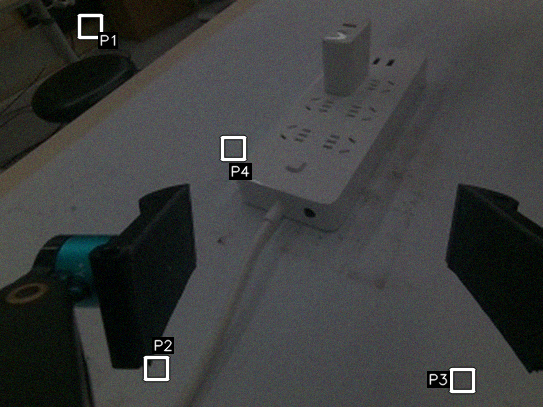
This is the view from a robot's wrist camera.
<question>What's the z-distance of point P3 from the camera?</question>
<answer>17.8 cm</answer>
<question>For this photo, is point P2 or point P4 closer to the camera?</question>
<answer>point P2</answer>
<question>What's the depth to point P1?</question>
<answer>307.8 cm</answer>
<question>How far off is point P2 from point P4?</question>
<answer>21.0 cm</answer>
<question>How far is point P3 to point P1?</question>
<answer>365.3 cm</answer>
